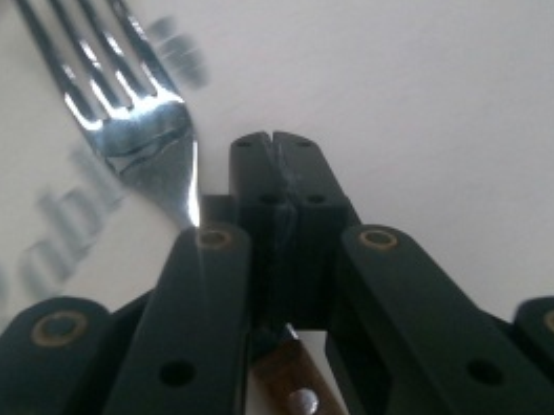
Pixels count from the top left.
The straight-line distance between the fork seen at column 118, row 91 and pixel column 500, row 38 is 9.9 centimeters.
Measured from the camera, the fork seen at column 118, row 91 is 10.7 centimeters away.
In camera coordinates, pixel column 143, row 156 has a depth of 10.7 centimeters.
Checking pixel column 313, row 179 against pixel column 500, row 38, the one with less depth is pixel column 313, row 179.
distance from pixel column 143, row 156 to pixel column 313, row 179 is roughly 4.3 centimeters
